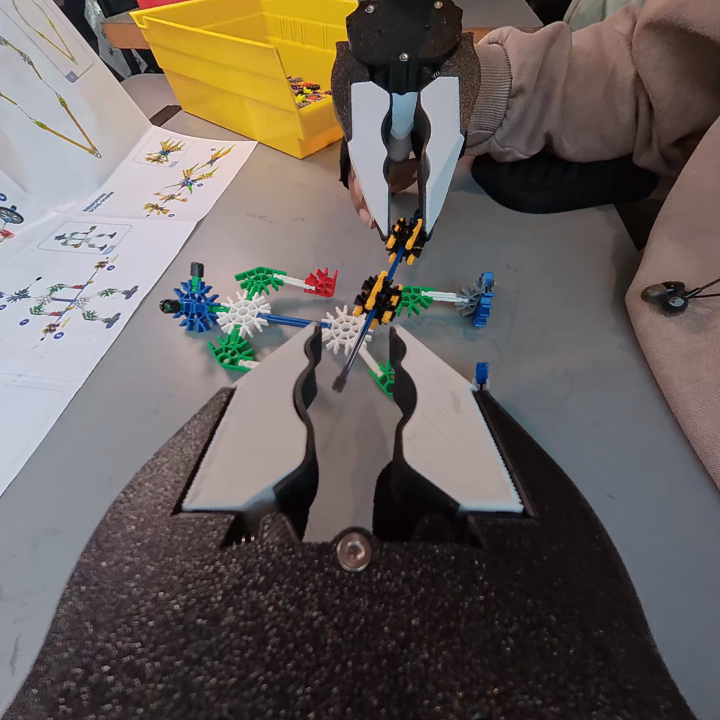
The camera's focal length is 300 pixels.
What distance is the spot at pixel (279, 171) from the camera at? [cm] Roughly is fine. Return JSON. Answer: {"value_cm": 36}
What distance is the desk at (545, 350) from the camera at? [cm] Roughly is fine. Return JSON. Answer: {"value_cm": 21}
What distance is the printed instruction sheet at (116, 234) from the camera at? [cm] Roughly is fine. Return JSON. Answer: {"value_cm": 30}
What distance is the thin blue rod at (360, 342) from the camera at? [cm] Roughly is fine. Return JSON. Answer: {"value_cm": 17}
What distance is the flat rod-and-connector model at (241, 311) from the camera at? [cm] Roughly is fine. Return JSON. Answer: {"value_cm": 22}
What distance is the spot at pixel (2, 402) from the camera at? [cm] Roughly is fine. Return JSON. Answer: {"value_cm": 20}
